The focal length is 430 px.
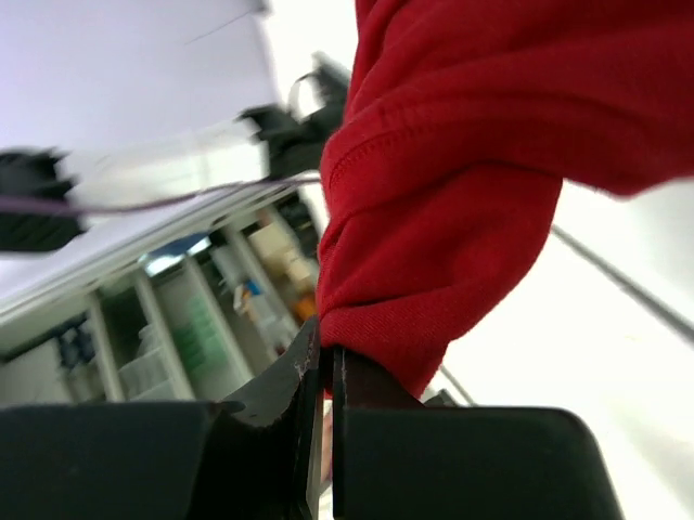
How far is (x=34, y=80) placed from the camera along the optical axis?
1.921 ft

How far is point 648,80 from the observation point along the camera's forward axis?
12.1 centimetres

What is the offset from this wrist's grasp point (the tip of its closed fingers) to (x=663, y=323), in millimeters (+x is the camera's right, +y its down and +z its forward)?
(225, 23, 147)

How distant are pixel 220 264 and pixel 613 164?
235.6 cm

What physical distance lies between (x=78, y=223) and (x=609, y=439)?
22.16 inches

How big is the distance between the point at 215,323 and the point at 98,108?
134.2 cm

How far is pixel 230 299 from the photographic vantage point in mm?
2278

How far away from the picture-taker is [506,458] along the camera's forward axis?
0.102 ft

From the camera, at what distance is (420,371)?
10.1 centimetres

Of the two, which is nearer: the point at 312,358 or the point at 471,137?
the point at 312,358

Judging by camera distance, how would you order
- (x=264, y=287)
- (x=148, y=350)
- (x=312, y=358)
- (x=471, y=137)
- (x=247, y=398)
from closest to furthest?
(x=247, y=398) < (x=312, y=358) < (x=471, y=137) < (x=148, y=350) < (x=264, y=287)

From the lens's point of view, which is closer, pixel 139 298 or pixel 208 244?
pixel 139 298

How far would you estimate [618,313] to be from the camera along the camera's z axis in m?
0.329

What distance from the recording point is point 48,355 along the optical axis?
1.967 m

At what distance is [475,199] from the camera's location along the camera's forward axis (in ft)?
0.397

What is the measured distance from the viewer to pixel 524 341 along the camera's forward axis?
483 mm

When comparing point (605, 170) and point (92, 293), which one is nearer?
point (605, 170)

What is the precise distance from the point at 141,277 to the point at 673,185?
2.190 m

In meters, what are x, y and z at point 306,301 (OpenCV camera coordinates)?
(-0.228, 0.205, 2.291)

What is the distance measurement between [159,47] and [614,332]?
2.302ft

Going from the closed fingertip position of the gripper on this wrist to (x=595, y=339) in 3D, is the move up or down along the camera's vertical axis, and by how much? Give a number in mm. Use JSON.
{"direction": "down", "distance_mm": 47}

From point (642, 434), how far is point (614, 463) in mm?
86

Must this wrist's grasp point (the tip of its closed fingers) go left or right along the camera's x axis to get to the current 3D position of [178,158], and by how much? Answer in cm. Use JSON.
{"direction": "left", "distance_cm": 17.0}

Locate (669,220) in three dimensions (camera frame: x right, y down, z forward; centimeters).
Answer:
(19.3, -2.6, 25.5)

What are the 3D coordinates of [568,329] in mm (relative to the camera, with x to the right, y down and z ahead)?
(204, 62, 396)

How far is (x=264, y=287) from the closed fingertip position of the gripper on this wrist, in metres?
2.164

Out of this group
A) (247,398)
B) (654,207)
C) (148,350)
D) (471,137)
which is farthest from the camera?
(148,350)
